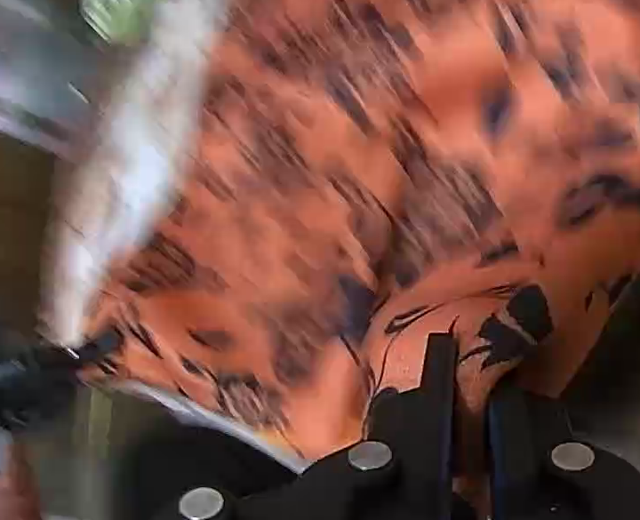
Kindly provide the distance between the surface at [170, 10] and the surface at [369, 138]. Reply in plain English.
It comes to 617 mm.
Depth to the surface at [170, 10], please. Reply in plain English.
Close to 778 mm.
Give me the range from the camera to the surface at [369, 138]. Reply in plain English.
That's 321 mm.
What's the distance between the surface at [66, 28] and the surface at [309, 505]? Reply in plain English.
I get 1437 mm.
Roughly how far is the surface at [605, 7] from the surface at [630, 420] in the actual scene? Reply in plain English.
Just about 188 mm.
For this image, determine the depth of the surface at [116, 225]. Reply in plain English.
Roughly 666 mm.
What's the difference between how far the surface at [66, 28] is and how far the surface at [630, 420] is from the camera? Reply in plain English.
Looks like 1019 mm.
